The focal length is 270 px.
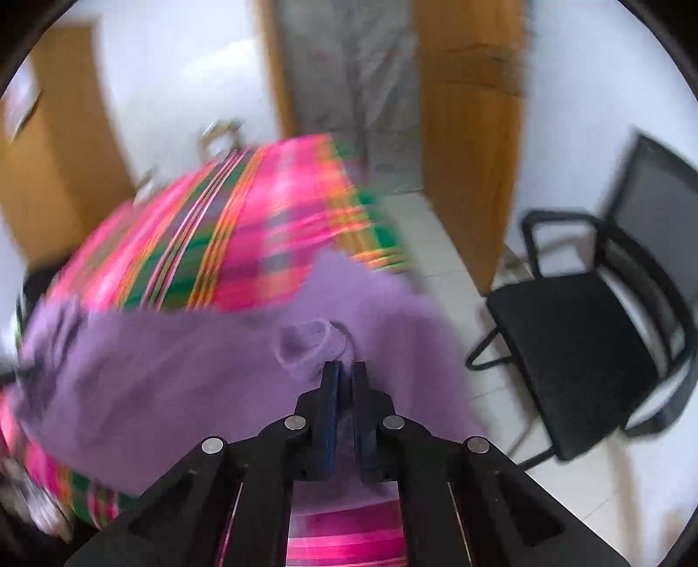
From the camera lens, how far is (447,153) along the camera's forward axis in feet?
3.689

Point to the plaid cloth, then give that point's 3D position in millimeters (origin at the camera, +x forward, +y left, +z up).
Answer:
[262,227], at (285, 97, 81)

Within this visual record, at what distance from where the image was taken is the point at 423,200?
168.1 cm

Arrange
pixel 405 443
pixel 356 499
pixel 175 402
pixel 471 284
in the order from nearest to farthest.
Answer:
1. pixel 405 443
2. pixel 356 499
3. pixel 175 402
4. pixel 471 284

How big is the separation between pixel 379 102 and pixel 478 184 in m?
0.924

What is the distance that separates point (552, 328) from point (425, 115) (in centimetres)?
139.1

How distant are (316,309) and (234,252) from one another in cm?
15.0

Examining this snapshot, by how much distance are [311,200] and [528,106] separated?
2.861ft

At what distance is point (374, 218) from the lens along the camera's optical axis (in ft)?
0.845

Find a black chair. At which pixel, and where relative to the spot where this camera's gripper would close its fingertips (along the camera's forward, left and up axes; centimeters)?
(576, 349), offset (29.0, -49.3, -7.1)

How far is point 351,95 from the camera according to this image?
1.279 meters

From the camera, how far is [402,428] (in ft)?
0.244

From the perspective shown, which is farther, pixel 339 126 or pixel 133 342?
pixel 339 126

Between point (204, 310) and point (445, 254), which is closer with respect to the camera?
point (204, 310)

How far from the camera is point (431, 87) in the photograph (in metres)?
1.030

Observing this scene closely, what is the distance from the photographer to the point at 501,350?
0.864 m

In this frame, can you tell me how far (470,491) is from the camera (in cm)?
5.3

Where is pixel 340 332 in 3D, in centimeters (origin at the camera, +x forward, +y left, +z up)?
(14.2, 0.4, -1.7)

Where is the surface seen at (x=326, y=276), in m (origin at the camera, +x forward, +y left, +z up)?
(0.172, 0.014, 0.015)
